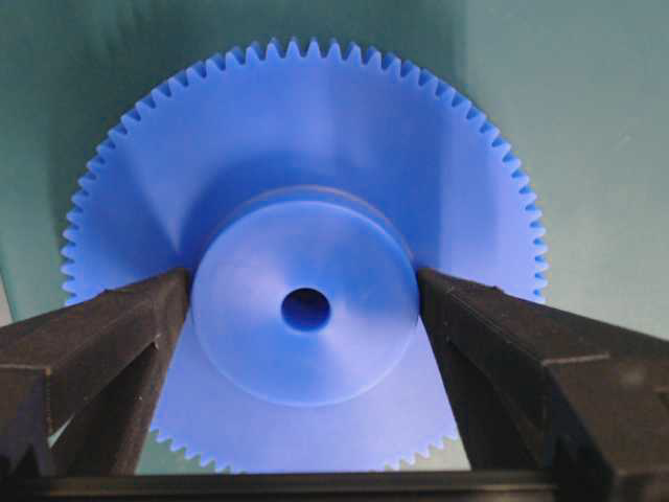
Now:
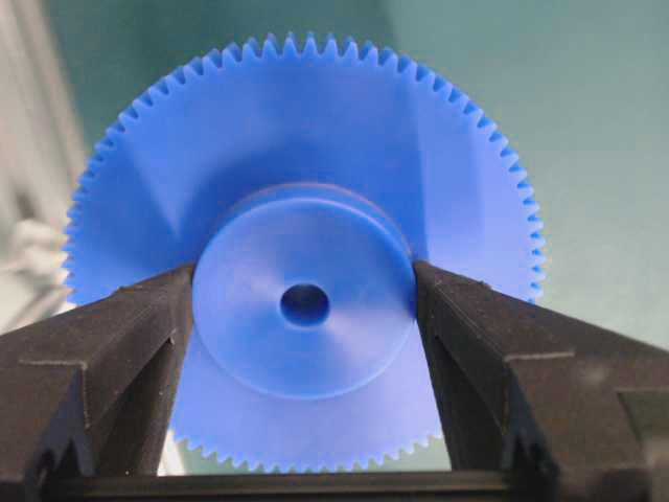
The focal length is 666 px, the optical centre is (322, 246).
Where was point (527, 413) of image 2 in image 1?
on the gripper
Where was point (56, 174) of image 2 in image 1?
out of view
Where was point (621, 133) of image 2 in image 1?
out of view
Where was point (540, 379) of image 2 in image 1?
on the gripper
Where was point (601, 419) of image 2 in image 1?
on the gripper
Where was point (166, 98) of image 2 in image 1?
moved
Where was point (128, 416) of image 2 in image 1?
on the gripper
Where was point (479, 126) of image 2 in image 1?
moved
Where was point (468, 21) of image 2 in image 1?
out of view
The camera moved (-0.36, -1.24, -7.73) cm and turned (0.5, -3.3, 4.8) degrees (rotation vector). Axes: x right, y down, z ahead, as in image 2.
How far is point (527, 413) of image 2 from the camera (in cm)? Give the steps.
Same point in image 1: it moves with the camera, so can't triangulate
Depth ≈ 8.6 cm
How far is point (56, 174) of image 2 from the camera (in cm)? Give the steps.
Same point in image 1: out of view, so can't triangulate
Depth ≈ 22.7 cm
